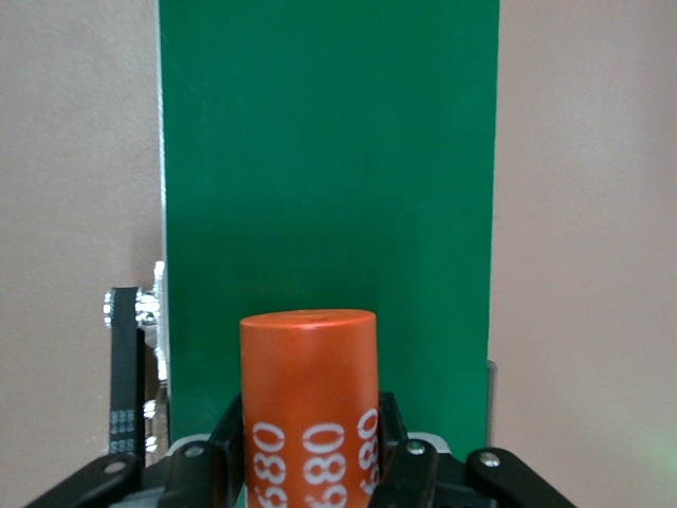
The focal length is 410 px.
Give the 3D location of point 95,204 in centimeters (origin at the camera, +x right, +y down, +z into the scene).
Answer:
(-12.8, -2.8, 21.2)

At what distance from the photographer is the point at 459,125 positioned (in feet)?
0.616

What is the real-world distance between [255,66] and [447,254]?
0.116 metres

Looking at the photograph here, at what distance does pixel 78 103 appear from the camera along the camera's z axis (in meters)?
0.207

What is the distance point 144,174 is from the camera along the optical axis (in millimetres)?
218

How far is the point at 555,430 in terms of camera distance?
0.316 m

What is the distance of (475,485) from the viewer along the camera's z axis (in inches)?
4.04

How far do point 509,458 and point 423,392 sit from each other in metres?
0.087

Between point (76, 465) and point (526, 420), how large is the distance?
29.5 cm

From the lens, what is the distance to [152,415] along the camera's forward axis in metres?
0.173

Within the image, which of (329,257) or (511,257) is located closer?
(329,257)

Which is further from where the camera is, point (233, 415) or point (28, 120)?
point (28, 120)

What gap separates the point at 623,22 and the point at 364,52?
26.2 centimetres

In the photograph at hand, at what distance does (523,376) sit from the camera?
0.303 metres

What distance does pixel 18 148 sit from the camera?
0.200 meters

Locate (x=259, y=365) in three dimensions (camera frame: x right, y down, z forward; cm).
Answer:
(-2.4, 3.1, 11.9)

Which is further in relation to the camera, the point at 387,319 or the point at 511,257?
the point at 511,257

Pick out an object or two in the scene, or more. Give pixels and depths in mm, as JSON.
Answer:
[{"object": "orange cylinder", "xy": [310, 391], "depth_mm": 116}, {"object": "belt", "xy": [327, 160], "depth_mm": 173}]
